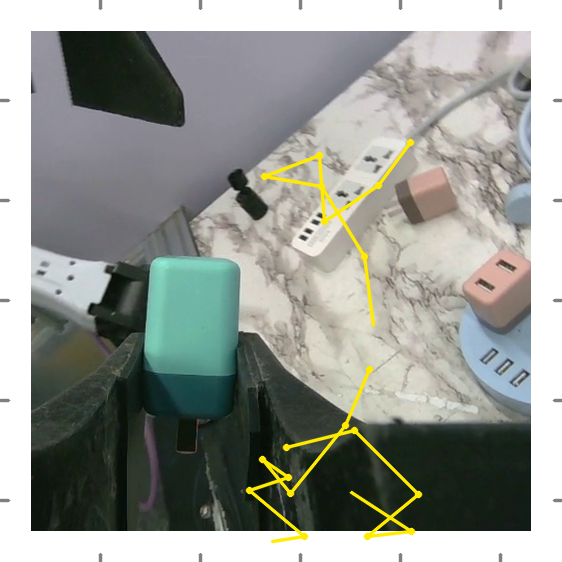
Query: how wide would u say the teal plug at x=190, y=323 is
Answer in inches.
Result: 1.0
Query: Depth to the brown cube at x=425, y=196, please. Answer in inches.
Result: 16.3
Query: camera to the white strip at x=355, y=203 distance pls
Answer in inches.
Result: 18.6
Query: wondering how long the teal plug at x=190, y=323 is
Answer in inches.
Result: 1.8
